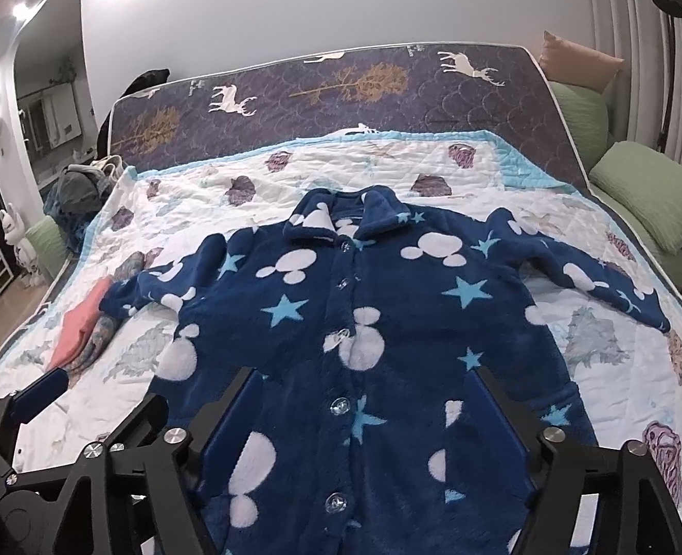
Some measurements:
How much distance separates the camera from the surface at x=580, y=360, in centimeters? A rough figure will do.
24
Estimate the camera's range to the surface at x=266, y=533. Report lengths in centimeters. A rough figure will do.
16
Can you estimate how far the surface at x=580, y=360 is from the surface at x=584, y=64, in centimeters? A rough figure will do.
132
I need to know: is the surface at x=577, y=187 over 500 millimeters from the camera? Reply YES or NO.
YES
